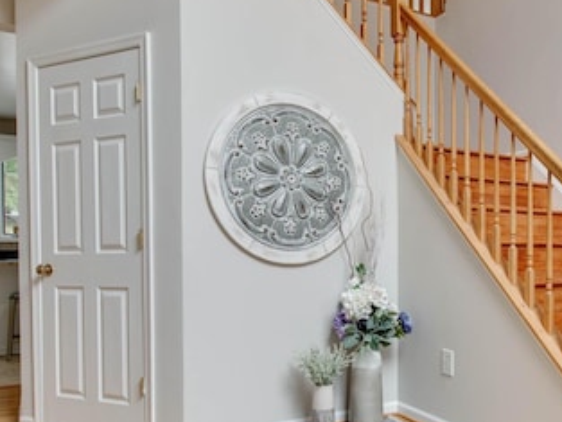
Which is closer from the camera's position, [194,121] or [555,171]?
[555,171]

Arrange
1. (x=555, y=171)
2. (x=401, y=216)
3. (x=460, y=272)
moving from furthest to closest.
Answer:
(x=401, y=216) → (x=460, y=272) → (x=555, y=171)

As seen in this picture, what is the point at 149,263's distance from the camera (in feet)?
10.3

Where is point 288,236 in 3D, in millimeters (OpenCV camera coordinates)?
(54, 142, 3242)

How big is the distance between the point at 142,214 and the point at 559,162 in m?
2.08

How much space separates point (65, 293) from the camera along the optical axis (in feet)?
11.4

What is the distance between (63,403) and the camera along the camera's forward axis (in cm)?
346

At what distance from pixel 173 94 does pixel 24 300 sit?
1529mm

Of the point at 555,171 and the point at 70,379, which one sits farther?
the point at 70,379

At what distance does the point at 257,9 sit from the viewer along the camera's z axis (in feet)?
10.8

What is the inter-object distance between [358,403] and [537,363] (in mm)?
1094

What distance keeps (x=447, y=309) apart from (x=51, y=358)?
2229 millimetres

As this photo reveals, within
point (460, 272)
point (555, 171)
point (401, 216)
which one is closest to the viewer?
point (555, 171)

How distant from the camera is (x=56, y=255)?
3507 millimetres

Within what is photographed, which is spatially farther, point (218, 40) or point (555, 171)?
point (218, 40)

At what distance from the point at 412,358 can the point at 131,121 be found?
2.02m

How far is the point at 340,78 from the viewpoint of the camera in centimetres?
345

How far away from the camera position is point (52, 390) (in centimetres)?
350

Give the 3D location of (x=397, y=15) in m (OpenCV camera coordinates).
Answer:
(0.74, -1.22, 3.63)

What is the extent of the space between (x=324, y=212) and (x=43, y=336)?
1.72 m

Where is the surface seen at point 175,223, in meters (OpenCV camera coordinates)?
(-0.51, 0.07, 3.08)

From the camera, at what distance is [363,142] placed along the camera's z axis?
11.4 feet

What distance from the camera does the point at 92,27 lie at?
3431 millimetres
